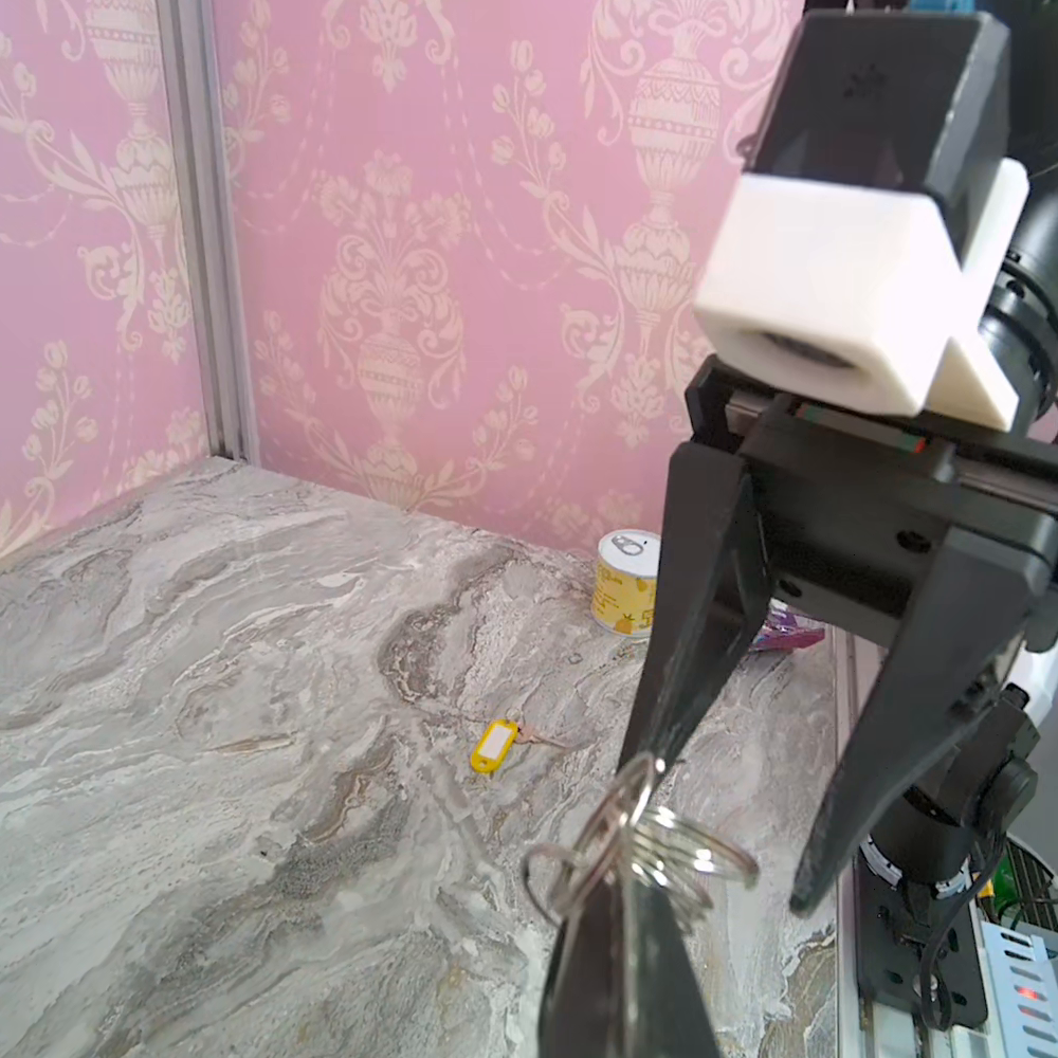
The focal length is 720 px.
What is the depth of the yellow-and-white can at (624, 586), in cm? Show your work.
Actual size ≈ 9.0 cm
Edges: (620, 633), (631, 529)
Size in pixels = √((631 - 620)² + (633 - 529)²) = 105 px
Depth = focal length × actual size / size in pixels = 720 × 9.0 / 105 = 61.7 cm
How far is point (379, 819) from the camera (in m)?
0.455
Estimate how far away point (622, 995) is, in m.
0.074
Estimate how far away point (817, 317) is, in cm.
9.7
